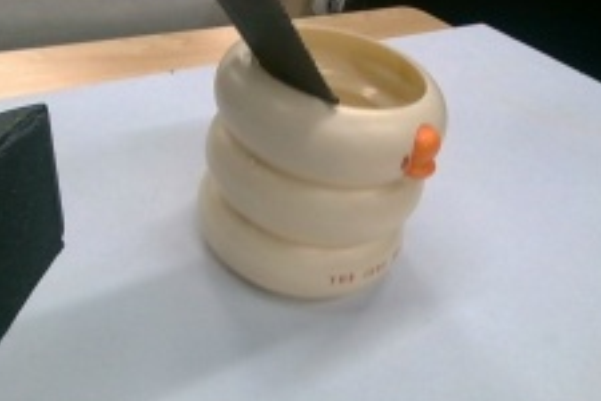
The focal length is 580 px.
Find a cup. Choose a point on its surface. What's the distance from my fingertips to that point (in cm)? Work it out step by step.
Where the fingertips would meet: at (334, 125), depth ~ 11.2 cm
Cup: at (319, 167), depth ~ 22.3 cm
Forward = object depth - fingertip depth = 22.3 - 11.2 = 11.1 cm
Right of the fingertips ~ 0.4 cm
Down from the fingertips ~ 1.8 cm
Total distance = sqrt(forward**2 + right**2 + down**2) = sqrt(11.1**2 + 0.4**2 + 1.8**2) = 11.3 cm
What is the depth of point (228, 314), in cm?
25.5
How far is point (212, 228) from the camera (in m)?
0.270
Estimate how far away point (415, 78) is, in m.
0.266
